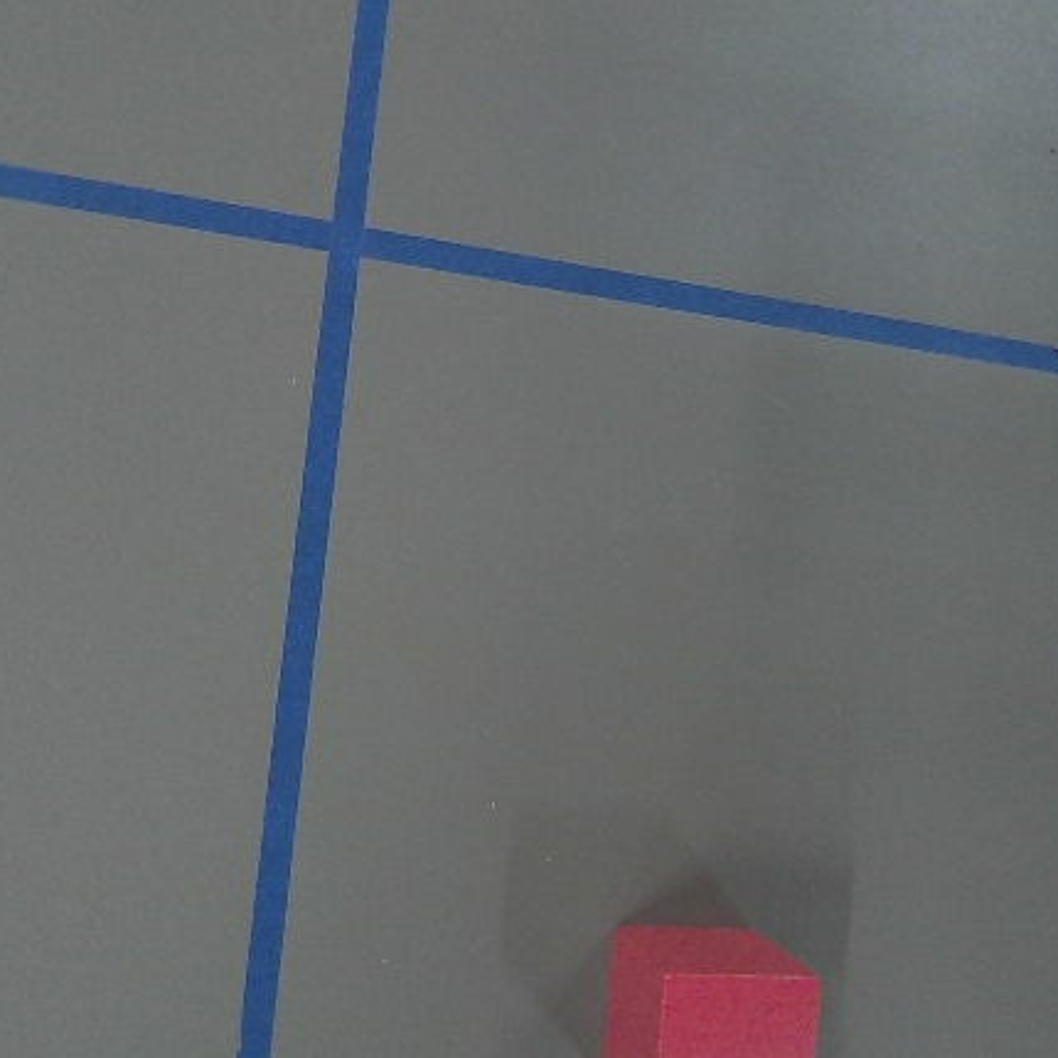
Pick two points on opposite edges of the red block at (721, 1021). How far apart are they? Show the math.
Physical size ≈ 6.8 cm
Edges: (608, 1021), (818, 1021)
Apparent size = 818 − 608 = 210 px
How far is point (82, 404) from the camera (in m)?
0.347
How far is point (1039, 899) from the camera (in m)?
0.417
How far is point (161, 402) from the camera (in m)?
0.352
